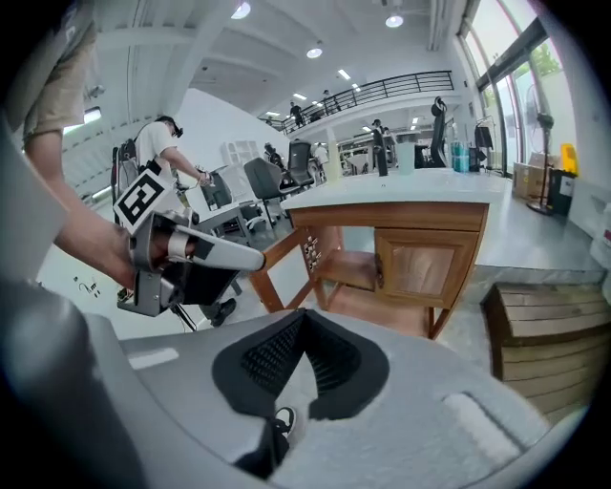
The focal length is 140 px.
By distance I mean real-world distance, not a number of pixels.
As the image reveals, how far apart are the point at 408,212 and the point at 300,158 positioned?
179.7cm

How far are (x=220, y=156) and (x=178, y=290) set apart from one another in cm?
387.2

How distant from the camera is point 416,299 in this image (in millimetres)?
397

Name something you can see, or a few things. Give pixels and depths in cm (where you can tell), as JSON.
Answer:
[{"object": "cabinet door", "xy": [428, 265], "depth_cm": 33.3}, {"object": "dark handle", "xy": [380, 266], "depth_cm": 41.8}, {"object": "railed gallery", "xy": [382, 87]}]

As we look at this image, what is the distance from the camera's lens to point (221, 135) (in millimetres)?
2747

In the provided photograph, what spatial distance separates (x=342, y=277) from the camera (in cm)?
58.5

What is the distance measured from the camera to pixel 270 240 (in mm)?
1611

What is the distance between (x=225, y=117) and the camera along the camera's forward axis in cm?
271.8

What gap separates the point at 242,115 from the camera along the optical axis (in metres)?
3.105

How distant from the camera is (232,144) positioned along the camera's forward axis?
2.971 m

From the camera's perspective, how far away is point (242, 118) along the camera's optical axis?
3103 millimetres

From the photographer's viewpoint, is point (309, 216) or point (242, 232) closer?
point (309, 216)

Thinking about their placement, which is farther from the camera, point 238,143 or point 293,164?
point 238,143

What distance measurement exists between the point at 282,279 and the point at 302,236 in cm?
17.0

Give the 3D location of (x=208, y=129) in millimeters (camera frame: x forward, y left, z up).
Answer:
(2440, 2223, 2572)

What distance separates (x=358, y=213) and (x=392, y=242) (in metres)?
0.123

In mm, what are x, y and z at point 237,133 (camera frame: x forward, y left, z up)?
(3069, 1803, 2854)

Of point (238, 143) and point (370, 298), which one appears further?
point (238, 143)
